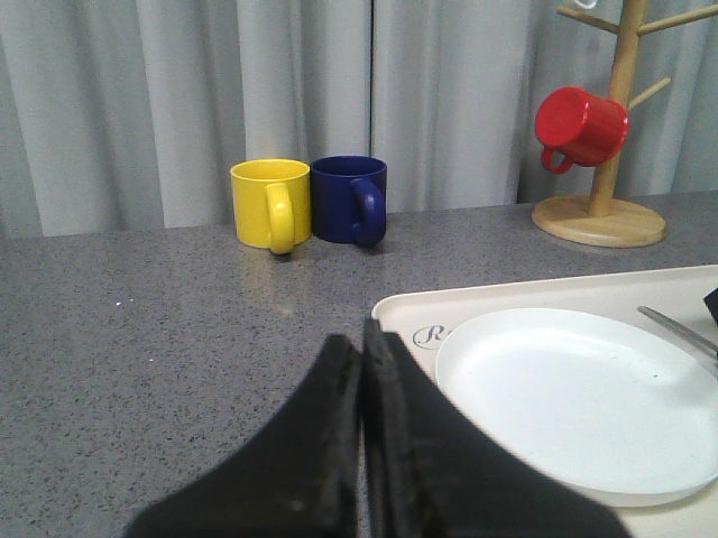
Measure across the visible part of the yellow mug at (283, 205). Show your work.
Real span ≈ 8.3 cm
Edge pixels: (234, 207), (310, 205)
Span in the image = √((310 − 234)² + (207 − 205)²) = 76 px
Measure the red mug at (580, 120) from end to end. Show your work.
Real span ≈ 8.7 cm
Edge pixels: (573, 87), (590, 166)
Span in the image = √((590 − 573)² + (166 − 87)²) = 81 px
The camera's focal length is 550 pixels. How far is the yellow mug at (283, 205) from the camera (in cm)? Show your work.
Distance = focal length × real span / span in the image = 550 × 8.3 / 76 = 60.1 cm
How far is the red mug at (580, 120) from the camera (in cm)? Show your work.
Distance = focal length × real span / span in the image = 550 × 8.7 / 81 = 59.1 cm
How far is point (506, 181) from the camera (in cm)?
72.6
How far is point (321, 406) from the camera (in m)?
0.086
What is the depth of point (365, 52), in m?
0.635
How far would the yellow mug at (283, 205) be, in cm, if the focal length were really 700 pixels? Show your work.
Distance = focal length × real span / span in the image = 700 × 8.3 / 76 = 76.4 cm
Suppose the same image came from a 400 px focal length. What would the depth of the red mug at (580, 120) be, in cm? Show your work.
Distance = focal length × real span / span in the image = 400 × 8.7 / 81 = 43.0 cm
